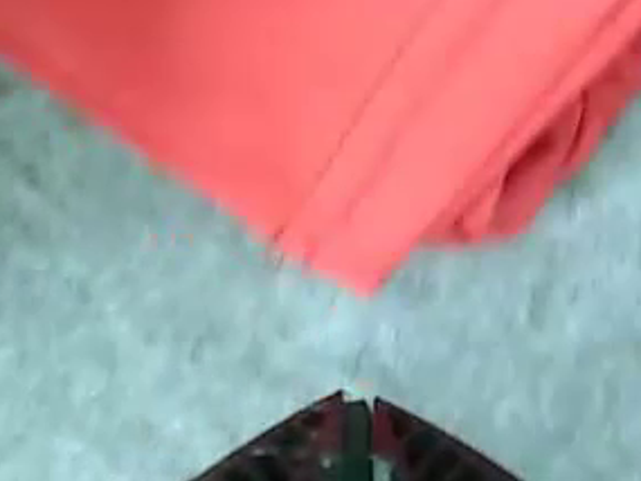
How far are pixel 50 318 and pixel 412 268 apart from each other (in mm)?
73

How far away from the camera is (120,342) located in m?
0.208

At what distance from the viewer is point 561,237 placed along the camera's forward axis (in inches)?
6.94

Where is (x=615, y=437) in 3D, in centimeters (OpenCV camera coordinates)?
(5.8, 3.9, 19.7)

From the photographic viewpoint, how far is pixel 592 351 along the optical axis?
187 millimetres

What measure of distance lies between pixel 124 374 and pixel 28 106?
5.8cm

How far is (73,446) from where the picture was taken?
8.85 inches

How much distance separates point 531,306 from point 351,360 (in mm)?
37

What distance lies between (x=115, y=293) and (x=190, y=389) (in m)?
0.026

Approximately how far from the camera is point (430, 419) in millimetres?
203

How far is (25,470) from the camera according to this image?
23.1cm

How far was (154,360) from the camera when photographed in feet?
0.684

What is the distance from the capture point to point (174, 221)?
0.625 ft

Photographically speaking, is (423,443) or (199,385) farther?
(199,385)

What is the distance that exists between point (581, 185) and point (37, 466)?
0.135 meters

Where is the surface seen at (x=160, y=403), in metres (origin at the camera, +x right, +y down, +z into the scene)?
(-0.033, 0.034, 0.214)

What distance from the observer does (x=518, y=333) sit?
0.618ft

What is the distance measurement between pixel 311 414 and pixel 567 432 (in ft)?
0.269

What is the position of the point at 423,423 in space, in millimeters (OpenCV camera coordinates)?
(13, 24, 132)
